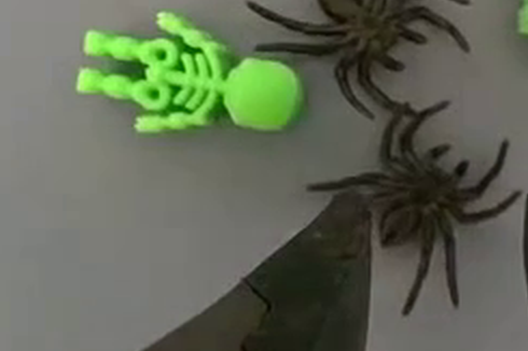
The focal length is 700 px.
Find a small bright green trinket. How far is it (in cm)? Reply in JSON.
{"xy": [190, 80], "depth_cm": 10.6}
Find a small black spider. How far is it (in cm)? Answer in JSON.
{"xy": [371, 11], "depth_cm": 10.9}
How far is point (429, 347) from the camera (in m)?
0.11
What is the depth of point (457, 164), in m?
0.11
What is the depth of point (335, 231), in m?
0.09
